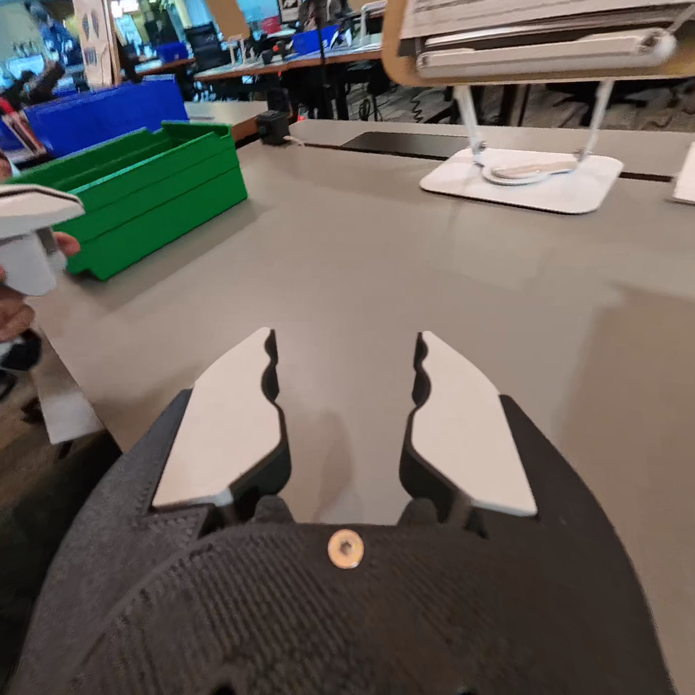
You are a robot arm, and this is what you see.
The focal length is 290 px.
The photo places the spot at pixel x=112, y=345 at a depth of 30.9 centimetres.
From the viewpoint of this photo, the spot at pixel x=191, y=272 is 38.0 centimetres away.
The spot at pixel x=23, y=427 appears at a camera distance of 117.5 centimetres.
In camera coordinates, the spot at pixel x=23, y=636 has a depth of 19.9 centimetres.
